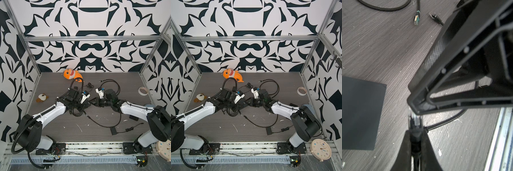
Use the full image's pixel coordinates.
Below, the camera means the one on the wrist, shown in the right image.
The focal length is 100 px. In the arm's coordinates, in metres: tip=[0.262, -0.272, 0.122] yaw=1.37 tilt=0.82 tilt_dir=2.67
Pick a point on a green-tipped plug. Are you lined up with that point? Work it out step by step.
Green-tipped plug: pixel (416, 18)
Where the gripper would land, going straight down: (414, 137)
Offset right in the image ≈ 0.035 m
Offset up in the image ≈ 0.255 m
Image right, in the arm's axes = (cos(yaw), sin(yaw)) = (cos(1.37), sin(1.37)) = (0.199, 0.980)
Image up, in the arm's axes = (-sin(yaw), cos(yaw)) = (-0.980, 0.199)
Move = offset right × image right + offset up × image up = 0.035 × (0.199, 0.980) + 0.255 × (-0.980, 0.199) = (-0.243, 0.085) m
New position = tip + move = (0.262, -0.272) + (-0.243, 0.085) = (0.019, -0.187) m
Distance to move = √((-0.243)² + 0.085²) = 0.257 m
Lined up (within 0.02 m)? 0.257 ≥ 0.02, so no
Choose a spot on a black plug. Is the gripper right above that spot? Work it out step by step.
Black plug: pixel (435, 18)
Where the gripper would land, going straight down: (414, 137)
Offset right in the image ≈ 0.097 m
Offset up in the image ≈ 0.284 m
Image right, in the arm's axes = (cos(yaw), sin(yaw)) = (cos(1.37), sin(1.37)) = (0.199, 0.980)
Image up, in the arm's axes = (-sin(yaw), cos(yaw)) = (-0.980, 0.199)
Move = offset right × image right + offset up × image up = 0.097 × (0.199, 0.980) + 0.284 × (-0.980, 0.199) = (-0.259, 0.152) m
New position = tip + move = (0.262, -0.272) + (-0.259, 0.152) = (0.003, -0.120) m
Distance to move = √((-0.259)² + 0.152²) = 0.300 m
Lined up (within 0.02 m)? 0.300 ≥ 0.02, so no
